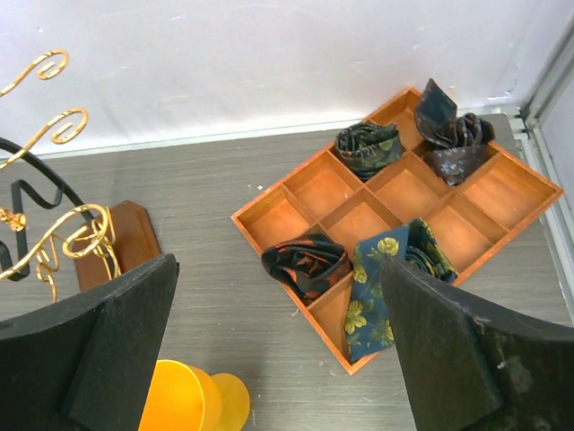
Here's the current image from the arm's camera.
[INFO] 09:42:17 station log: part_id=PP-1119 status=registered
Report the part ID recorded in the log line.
The part ID is PP-1119.
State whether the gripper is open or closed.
The gripper is open.
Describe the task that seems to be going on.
Folded or rolled pieces of fabric seem to be getting sorted into the sections of a divided tray.
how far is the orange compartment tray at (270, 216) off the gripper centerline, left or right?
Left: 1.6 cm.
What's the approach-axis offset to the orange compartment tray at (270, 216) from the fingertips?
26.9 cm.
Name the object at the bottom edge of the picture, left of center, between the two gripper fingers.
a yellow mug
